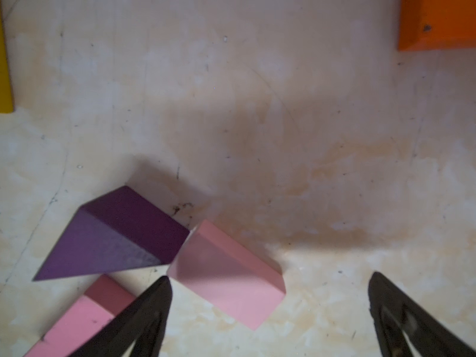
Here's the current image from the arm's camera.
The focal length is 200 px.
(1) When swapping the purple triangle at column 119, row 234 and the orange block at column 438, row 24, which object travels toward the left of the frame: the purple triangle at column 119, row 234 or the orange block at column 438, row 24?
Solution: the orange block
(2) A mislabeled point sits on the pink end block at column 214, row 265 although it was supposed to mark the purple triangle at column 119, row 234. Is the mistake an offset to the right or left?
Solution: right
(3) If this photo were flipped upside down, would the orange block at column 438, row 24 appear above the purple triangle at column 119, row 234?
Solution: no
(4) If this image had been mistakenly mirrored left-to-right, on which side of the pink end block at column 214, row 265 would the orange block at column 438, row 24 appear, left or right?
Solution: left
